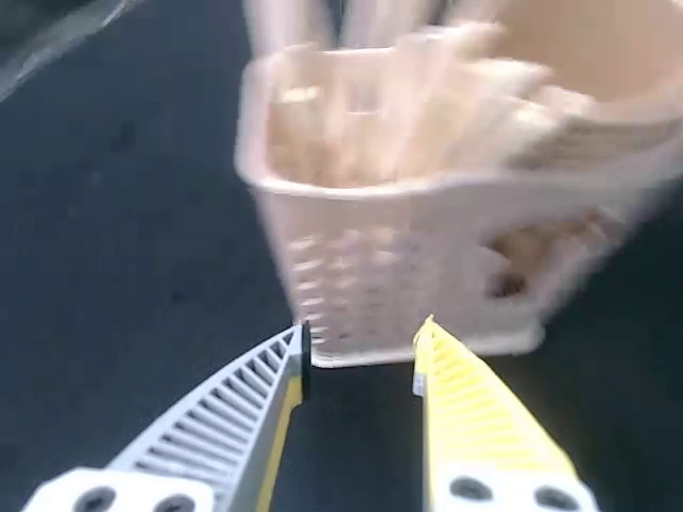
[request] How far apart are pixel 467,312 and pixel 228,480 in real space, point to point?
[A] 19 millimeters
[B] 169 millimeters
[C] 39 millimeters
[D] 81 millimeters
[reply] [B]
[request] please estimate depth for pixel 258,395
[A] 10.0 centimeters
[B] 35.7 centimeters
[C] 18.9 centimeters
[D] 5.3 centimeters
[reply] [A]
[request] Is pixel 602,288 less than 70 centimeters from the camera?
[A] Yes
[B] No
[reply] [A]
